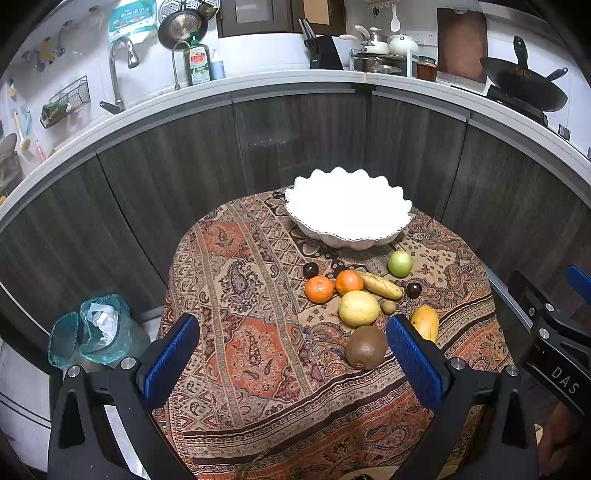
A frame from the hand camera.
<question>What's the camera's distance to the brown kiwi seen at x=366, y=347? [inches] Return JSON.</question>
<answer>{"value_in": 10.2}</answer>
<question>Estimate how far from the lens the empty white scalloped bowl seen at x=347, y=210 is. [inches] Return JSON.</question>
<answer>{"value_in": 21.2}</answer>
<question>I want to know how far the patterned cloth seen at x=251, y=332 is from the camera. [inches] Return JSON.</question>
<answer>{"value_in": 13.0}</answer>
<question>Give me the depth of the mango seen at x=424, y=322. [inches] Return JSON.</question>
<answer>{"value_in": 11.2}</answer>
